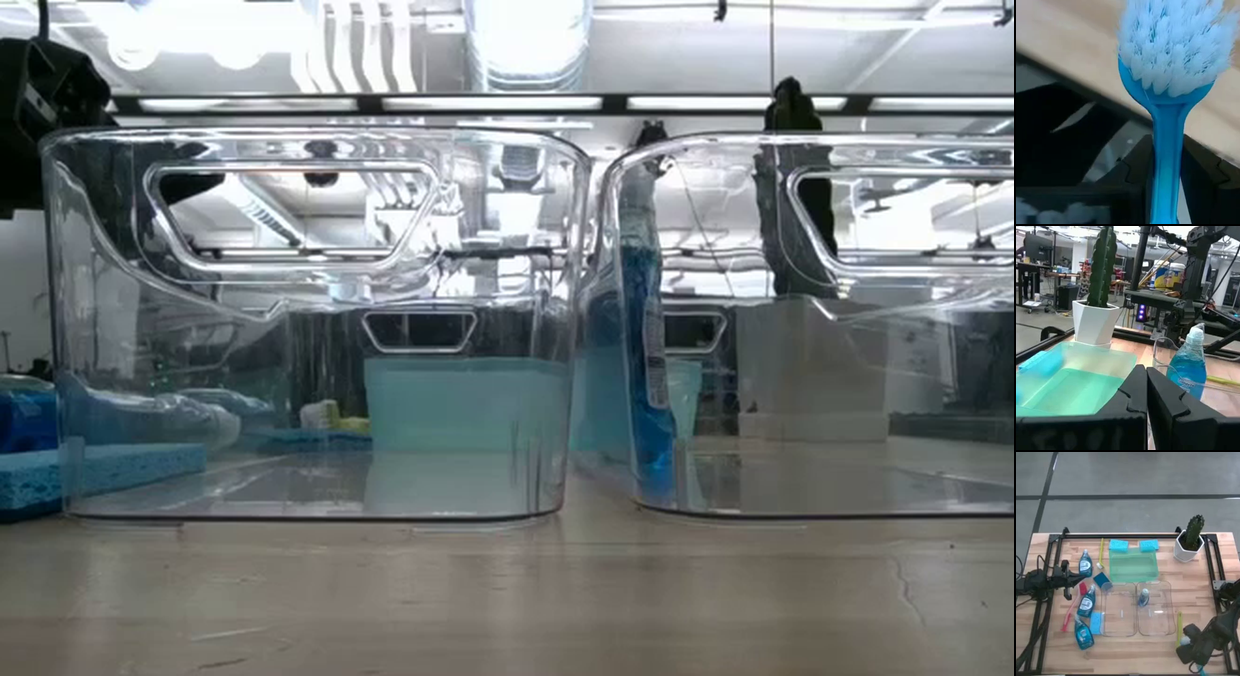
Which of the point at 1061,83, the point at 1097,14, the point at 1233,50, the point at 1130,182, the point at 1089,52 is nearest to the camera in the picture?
the point at 1130,182

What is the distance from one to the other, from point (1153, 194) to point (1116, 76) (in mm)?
162

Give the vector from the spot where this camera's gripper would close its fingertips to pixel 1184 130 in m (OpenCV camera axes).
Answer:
(0.045, 0.004, 0.127)

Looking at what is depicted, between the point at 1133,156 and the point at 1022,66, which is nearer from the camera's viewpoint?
the point at 1133,156

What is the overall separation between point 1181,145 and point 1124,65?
0.136 ft

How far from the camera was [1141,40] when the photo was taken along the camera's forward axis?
78mm

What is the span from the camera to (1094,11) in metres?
0.20

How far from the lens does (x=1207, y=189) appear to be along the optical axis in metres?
0.07

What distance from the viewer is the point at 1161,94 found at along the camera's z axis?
3.19 inches

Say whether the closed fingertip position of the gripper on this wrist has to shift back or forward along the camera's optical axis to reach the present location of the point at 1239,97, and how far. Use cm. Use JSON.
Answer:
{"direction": "forward", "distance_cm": 8.0}

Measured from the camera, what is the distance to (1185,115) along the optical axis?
0.271 ft

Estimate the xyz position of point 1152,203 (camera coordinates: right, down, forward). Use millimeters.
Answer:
(11, 39, 86)

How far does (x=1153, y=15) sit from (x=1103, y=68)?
159mm

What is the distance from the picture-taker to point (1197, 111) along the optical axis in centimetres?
21.4

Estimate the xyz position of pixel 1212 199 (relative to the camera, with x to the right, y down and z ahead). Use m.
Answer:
(0.027, 0.028, 0.062)

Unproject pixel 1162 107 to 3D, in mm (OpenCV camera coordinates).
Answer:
(14, -2, 83)

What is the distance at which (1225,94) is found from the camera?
19.1 centimetres

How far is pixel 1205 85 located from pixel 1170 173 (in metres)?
0.04

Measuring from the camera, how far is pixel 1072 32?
0.22m

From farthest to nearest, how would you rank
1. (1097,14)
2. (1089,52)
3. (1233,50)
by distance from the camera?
(1089,52), (1097,14), (1233,50)

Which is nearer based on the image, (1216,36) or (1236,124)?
(1216,36)

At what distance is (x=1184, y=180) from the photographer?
8.9 cm

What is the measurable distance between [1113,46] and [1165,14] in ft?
0.46

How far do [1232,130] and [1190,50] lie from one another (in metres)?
0.17

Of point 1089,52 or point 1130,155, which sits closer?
point 1130,155

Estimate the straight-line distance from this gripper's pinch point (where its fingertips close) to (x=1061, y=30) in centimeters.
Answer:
18.3

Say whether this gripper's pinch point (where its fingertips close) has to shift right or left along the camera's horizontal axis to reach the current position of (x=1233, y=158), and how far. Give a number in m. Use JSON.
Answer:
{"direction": "right", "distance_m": 0.103}
